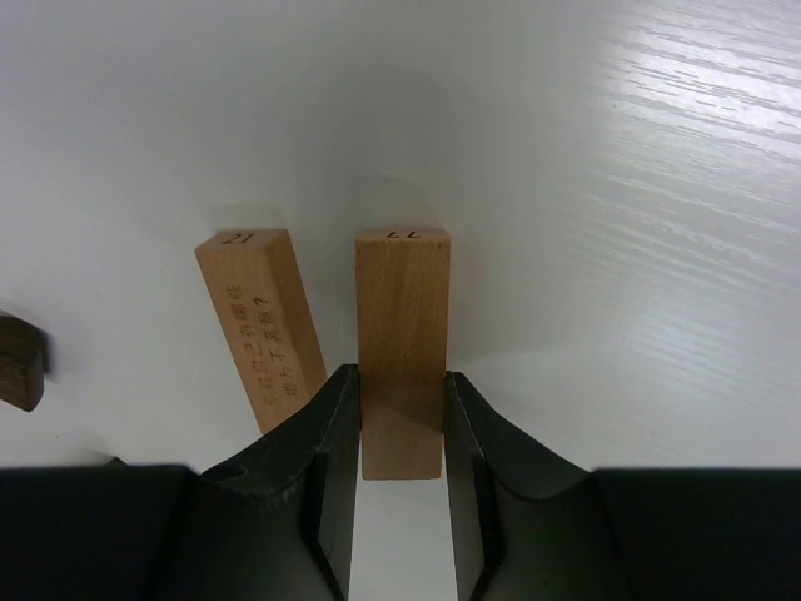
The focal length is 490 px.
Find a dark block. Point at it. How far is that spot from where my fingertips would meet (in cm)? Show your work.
Where the fingertips would meet: at (400, 378), depth ≈ 14.9 cm
Dark block: at (23, 344), depth ≈ 19.2 cm
Ahead = object depth − fingertip depth = 19.2 − 14.9 = 4.3 cm
Right of the fingertips ≈ -15.0 cm
Down from the fingertips ≈ -0.6 cm
Distance = √(ahead² + right² + down²) = √(4.3² + (-15.0)² + (-0.6)²) = 15.6 cm
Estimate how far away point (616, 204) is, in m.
0.122
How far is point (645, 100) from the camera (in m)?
0.110
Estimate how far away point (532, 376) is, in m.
0.154
